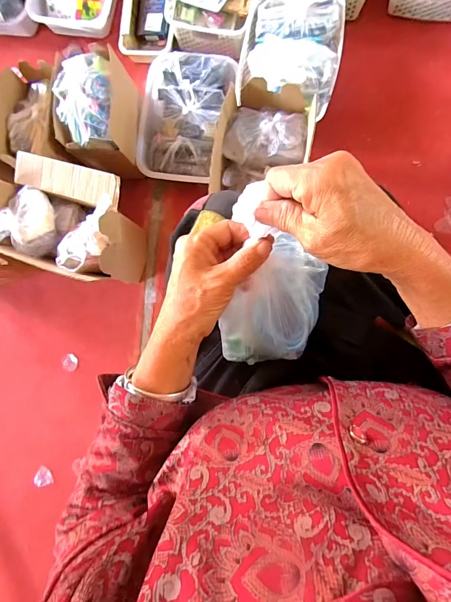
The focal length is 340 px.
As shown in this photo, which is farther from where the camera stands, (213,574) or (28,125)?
(28,125)

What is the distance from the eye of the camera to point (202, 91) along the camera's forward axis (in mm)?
746

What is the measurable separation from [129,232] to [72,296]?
248 millimetres

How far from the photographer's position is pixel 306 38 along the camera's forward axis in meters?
0.722

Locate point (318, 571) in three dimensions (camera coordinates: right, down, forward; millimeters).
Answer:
(42, 123, 153)

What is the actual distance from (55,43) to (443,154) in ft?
3.643

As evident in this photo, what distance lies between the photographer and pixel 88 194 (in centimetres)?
67.9

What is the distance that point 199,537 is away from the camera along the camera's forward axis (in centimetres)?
18.5

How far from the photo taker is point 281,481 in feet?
0.700

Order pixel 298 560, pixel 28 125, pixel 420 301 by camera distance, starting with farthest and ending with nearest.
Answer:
pixel 28 125, pixel 420 301, pixel 298 560

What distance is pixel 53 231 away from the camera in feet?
2.247

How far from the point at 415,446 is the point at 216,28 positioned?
36.73 inches

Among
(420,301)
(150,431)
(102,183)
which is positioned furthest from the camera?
(102,183)

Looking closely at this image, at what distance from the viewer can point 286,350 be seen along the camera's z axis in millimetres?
330

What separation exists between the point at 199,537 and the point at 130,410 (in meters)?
0.123

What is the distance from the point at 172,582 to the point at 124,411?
139mm

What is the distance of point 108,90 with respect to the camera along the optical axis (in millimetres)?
683

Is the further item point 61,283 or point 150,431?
point 61,283

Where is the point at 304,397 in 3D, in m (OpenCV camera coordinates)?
(0.063, 0.076, 0.267)

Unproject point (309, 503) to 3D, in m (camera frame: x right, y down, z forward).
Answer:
(0.047, 0.114, 0.189)

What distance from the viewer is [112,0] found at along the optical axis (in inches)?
34.66

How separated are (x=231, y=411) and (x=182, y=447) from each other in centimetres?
4.6

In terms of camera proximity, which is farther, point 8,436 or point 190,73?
point 8,436
